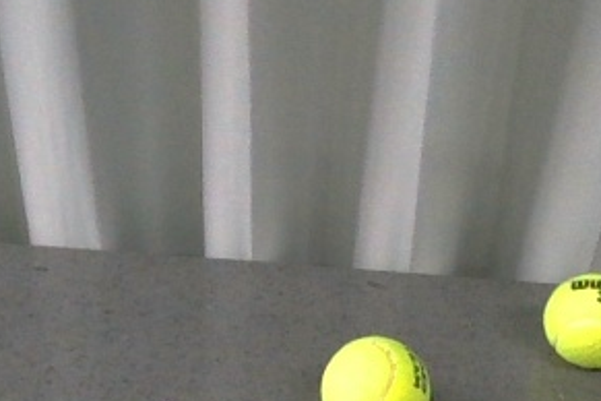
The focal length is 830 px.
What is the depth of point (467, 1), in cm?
58.7
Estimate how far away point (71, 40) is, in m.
0.619
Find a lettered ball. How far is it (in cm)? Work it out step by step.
Location: (595, 309)
Edge pixels: (593, 273), (593, 368)
Size in pixels = 368 - 273 = 95 px
Actual size ≈ 6.8 cm
Distance = focal length * actual size / size in pixels = 830 * 6.8 / 95 = 59.4 cm
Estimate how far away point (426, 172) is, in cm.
65.8
